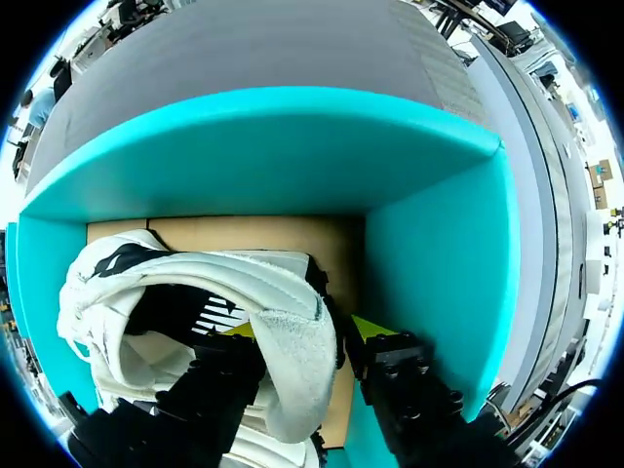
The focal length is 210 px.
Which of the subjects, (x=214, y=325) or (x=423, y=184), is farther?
(x=214, y=325)

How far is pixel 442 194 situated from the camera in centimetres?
6.6

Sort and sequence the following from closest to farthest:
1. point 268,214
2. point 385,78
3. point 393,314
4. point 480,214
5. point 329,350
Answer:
point 480,214
point 329,350
point 393,314
point 268,214
point 385,78

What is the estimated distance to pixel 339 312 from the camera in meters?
0.17

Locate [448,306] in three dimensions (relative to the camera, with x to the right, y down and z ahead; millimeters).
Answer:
(51, 25, 61)

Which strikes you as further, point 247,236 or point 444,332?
point 247,236

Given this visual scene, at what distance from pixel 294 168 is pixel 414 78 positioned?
0.27m

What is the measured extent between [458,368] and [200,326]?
14.5cm

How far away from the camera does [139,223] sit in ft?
0.52

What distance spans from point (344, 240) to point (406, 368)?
11.7 centimetres

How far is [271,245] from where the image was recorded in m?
0.17

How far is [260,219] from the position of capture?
0.544 feet

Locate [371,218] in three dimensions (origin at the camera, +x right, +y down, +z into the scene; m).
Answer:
(0.046, -0.015, 0.148)

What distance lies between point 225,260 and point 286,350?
0.05 meters

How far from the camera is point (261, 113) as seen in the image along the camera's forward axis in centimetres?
3.6

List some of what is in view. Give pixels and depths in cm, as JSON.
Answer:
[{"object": "white shoe", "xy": [284, 292], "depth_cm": 8.5}]

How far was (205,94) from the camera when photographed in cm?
17.4

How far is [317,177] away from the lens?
0.253 feet
